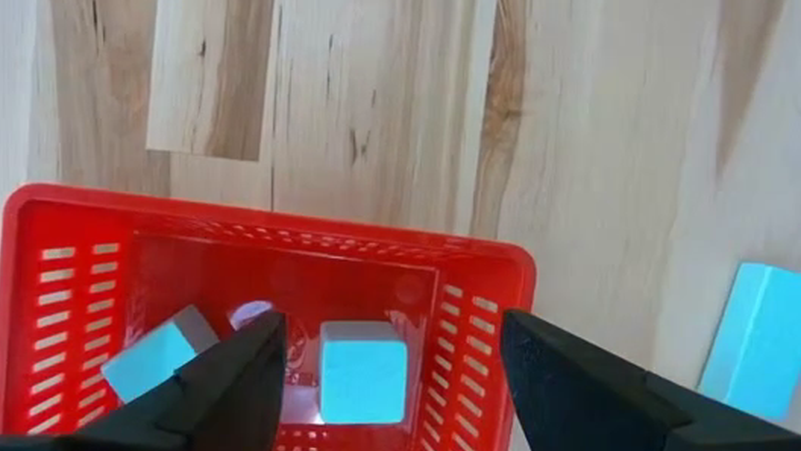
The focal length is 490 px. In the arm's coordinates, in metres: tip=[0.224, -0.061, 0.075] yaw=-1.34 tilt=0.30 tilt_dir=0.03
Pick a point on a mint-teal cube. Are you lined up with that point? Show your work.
Mint-teal cube: at (363, 381)
Going straight down, the gripper lands at: (368, 286)
Gap right in the image ≈ -0.004 m
Gap up in the image ≈ -0.029 m
Image right, in the arm's axes = (cos(yaw), sin(yaw)) = (cos(-1.34), sin(-1.34)) = (0.229, -0.973)
Image up, in the arm's axes = (-sin(yaw), cos(yaw)) = (0.973, 0.229)
Move = gap right * image right + gap up * image up = -0.004 * (0.229, -0.973) + (-0.029) * (0.973, 0.229) = (-0.029, -0.003) m
New position = tip + move = (0.224, -0.061) + (-0.029, -0.003) = (0.195, -0.064) m
Distance to move = sqrt((-0.029)^2 + (-0.003)^2) = 0.029 m
Lined up (within 0.02 m)? 0.029 >= 0.02, so no
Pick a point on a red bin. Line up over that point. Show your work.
Red bin: at (38, 261)
Going straight down, the gripper lands at: (368, 286)
Gap right in the image ≈ -0.101 m
Gap up in the image ≈ 0.015 m
Image right, in the arm's axes = (cos(yaw), sin(yaw)) = (cos(-1.34), sin(-1.34)) = (0.229, -0.973)
Image up, in the arm's axes = (-sin(yaw), cos(yaw)) = (0.973, 0.229)
Move = gap right * image right + gap up * image up = -0.101 * (0.229, -0.973) + 0.015 * (0.973, 0.229) = (-0.009, 0.102) m
New position = tip + move = (0.224, -0.061) + (-0.009, 0.102) = (0.215, 0.041) m
Distance to move = sqrt((-0.009)^2 + 0.102^2) = 0.102 m
Already lined up (within 0.02 m)? 0.102 >= 0.02, so no
